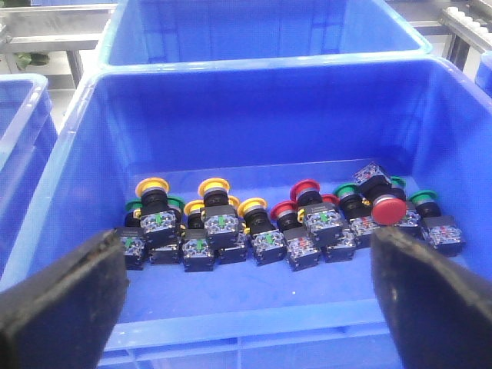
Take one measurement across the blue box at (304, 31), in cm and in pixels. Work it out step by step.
Real span ≈ 42.9 cm
Edges: (104, 33), (415, 30)
Span in the image = √((415 - 104)² + (33 - 30)²) = 311 px
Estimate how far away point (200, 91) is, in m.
0.458
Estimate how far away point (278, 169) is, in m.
0.546
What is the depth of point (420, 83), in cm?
47.5
